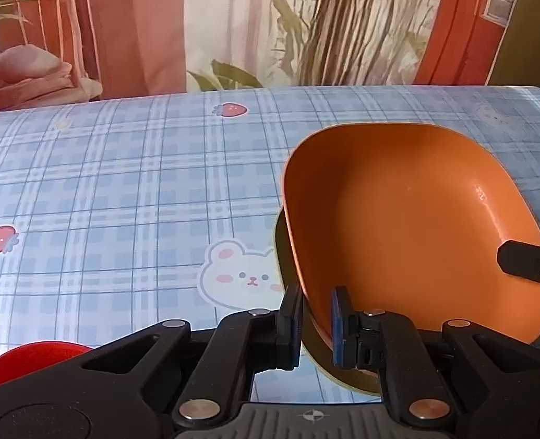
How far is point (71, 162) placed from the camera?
0.973 feet

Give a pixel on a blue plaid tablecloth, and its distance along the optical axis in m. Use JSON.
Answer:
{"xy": [113, 184], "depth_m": 0.285}

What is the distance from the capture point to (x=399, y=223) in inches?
8.37

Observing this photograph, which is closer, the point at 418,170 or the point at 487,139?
the point at 418,170

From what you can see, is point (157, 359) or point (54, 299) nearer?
point (157, 359)

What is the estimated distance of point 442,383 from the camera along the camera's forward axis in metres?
0.07

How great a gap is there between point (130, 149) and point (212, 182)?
0.267 ft

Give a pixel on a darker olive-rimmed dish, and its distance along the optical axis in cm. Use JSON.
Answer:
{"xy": [281, 262], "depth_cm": 21.3}

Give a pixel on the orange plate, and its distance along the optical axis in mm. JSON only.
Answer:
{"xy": [405, 225], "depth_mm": 212}

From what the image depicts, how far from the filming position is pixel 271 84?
47.1cm

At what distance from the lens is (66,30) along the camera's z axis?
1.227 feet

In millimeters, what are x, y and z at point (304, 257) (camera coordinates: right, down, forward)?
(16, 18, 181)

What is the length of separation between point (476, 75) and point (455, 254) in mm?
357

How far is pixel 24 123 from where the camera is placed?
1.079 feet

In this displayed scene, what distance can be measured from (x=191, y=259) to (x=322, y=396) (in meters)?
0.12

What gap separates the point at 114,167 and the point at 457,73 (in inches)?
16.55

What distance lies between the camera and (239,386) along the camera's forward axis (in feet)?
0.23

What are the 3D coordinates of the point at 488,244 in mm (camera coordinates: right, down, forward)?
(128, 16, 204)

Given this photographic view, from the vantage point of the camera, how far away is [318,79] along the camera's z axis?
18.41 inches

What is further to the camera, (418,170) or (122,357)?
(418,170)
